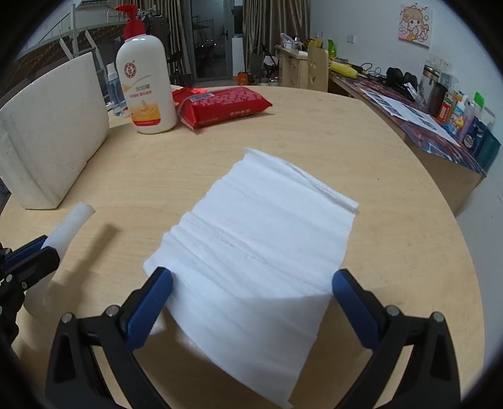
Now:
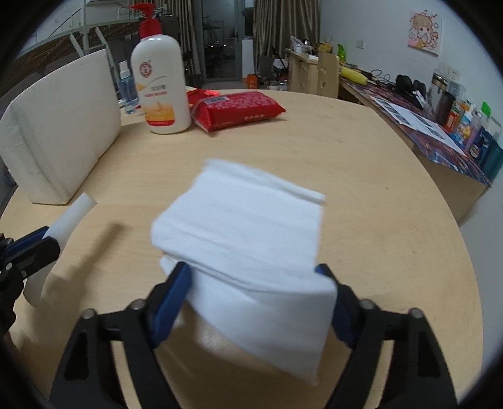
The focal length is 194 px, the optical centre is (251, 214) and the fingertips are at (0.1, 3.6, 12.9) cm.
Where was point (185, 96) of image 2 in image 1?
[170, 95]
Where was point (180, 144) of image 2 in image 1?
[167, 143]
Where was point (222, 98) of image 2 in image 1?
[207, 94]
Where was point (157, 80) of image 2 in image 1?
[142, 80]
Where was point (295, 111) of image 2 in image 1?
[282, 106]
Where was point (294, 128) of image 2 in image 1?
[281, 123]
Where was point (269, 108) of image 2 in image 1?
[255, 103]
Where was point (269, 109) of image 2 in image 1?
[255, 104]
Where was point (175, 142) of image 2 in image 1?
[162, 141]
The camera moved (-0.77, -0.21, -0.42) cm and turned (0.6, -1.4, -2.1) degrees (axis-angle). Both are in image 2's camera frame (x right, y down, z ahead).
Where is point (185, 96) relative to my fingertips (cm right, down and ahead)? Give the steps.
In image 1: (170, 95)
Lens distortion: too large to triangulate
Depth by eye ≈ 20.2 cm
Right of the camera ≈ -8.4 cm
Down from the camera ≈ -15.0 cm
Offset = (right, down, depth) − fingertips = (-8.4, -15.0, 20.2) − (0.1, 3.6, 12.9) = (-8.5, -18.6, 7.3) cm
Would closing now pinch that exact spot? no
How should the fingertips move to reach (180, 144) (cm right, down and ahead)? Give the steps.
In image 1: (167, 143)
Lens distortion: too large to triangulate
Depth by eye ≈ 21.8 cm
Right of the camera ≈ -8.9 cm
Down from the camera ≈ -8.6 cm
Offset = (right, down, depth) − fingertips = (-8.9, -8.6, 21.8) − (0.1, 3.6, 12.9) = (-9.0, -12.2, 8.9) cm
Would closing now pinch that exact spot? no
